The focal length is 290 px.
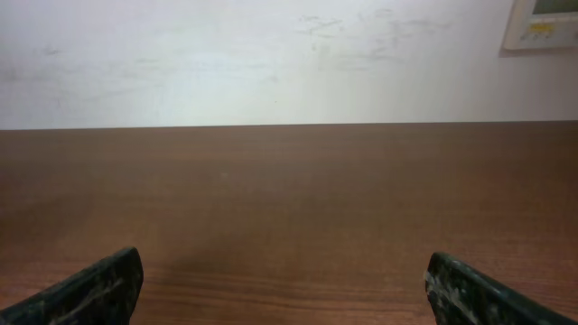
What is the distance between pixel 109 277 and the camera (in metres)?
0.078

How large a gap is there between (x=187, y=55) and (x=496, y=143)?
1.949 ft

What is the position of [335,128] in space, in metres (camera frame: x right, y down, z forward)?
(0.099, -0.066, 0.596)

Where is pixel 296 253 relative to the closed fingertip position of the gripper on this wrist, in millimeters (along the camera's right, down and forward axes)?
(11, 66, 225)

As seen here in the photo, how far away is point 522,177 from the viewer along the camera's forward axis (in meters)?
0.418

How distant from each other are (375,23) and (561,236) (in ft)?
1.347

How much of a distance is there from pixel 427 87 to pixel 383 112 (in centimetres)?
9.3

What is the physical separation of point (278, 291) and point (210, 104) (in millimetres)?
449

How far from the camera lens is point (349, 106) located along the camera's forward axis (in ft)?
1.960

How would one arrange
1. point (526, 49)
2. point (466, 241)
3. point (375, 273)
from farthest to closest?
point (526, 49) > point (466, 241) > point (375, 273)

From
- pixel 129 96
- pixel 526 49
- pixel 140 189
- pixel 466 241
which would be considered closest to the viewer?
pixel 466 241

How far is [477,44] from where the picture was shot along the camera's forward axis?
1.706ft

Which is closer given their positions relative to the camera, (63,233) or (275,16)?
(63,233)

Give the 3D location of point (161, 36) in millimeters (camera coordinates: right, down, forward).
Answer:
(-243, -241, 564)

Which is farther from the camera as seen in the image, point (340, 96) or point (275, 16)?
point (340, 96)

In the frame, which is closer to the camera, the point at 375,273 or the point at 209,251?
the point at 375,273

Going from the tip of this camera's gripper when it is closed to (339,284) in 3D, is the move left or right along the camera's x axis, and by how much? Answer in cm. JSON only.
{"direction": "right", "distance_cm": 5.1}

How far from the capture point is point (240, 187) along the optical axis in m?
0.436

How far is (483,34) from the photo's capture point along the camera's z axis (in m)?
0.512

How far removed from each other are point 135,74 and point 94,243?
1.272 ft

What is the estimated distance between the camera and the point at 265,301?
27.1 cm

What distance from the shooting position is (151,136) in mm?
615

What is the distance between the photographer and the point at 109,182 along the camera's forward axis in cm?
46.8

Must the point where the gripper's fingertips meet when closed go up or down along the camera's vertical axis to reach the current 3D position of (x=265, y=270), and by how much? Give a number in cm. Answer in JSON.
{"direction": "down", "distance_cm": 7.8}

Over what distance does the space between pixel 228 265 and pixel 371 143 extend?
0.341m

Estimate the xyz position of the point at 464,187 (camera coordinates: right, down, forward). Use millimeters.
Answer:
(247, 36, 404)

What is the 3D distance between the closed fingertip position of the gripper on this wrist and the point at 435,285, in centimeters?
4.7
